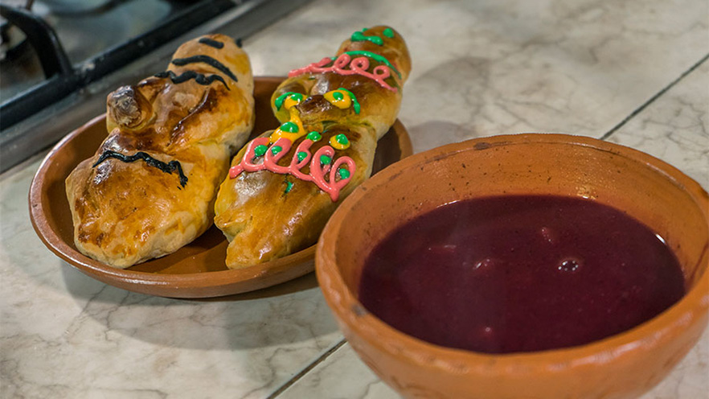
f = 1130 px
1. Tell me how far into the scene the glazed bread roll at (311, 147) sits, measured from the camera.
Its depth is about 0.62 metres.
2. Measure the clay plate for me, longest side.
I'd say 0.21 metres.
3. Estimate, in the real 3D scene, the distance from the clay plate at (187, 260) to the pink icing swirl at (298, 164).
Straight line: 0.08 metres.
